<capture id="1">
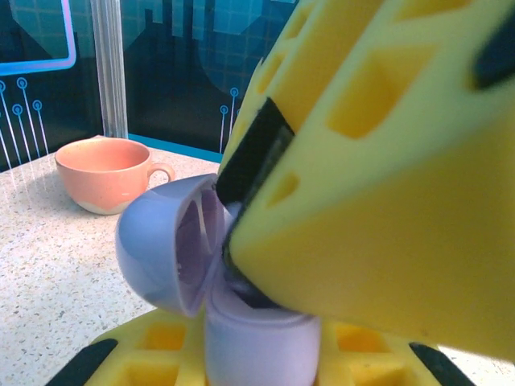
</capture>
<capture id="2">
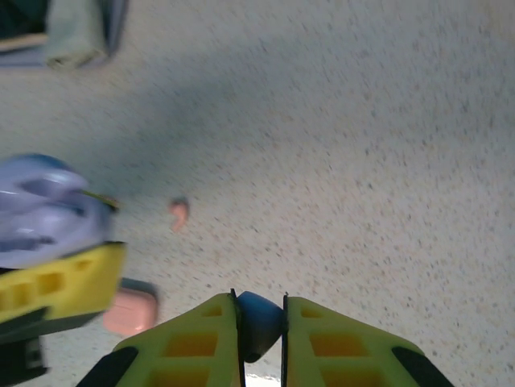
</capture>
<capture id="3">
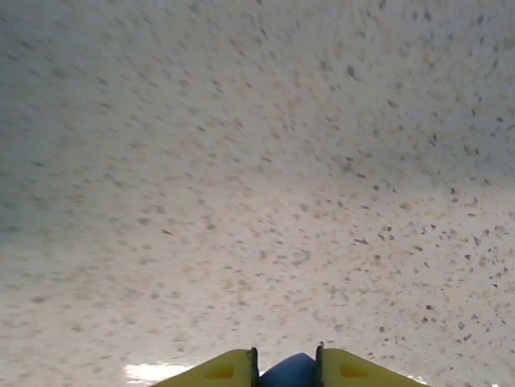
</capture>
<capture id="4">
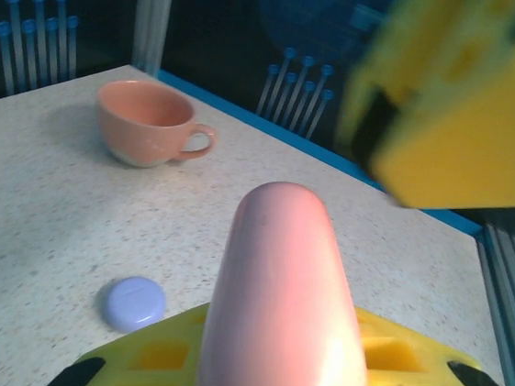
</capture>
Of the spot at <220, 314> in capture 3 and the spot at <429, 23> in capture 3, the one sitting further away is the spot at <220, 314> in capture 3.
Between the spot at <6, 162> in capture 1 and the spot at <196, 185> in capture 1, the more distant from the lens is the spot at <6, 162> in capture 1.
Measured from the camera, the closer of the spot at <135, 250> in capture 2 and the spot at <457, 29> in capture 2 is the spot at <457, 29> in capture 2.
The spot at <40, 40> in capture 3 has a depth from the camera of 21 cm.
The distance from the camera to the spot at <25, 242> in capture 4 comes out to 33 cm.
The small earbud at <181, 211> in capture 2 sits 32 cm from the camera.
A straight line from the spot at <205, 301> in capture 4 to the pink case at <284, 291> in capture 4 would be 31 cm long.
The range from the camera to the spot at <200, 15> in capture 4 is 66 cm.
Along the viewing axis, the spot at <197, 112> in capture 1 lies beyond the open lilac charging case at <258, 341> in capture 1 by 62 cm.
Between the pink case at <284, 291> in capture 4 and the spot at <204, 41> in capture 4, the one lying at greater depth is the spot at <204, 41> in capture 4.
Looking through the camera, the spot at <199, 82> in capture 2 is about 35 cm away.
